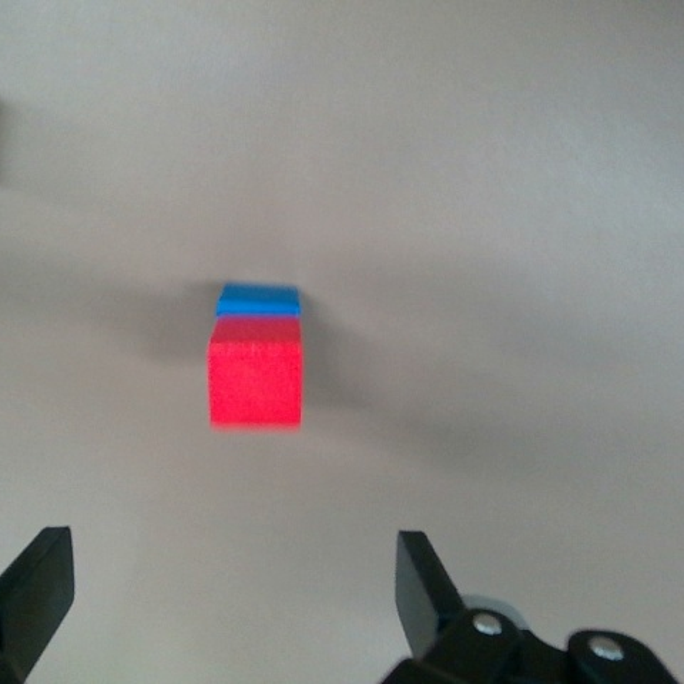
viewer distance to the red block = 28.7 centimetres.
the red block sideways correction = Right 0.1 centimetres.
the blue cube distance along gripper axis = 18.0 centimetres.
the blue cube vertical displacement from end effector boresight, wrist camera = Up 6.6 centimetres.
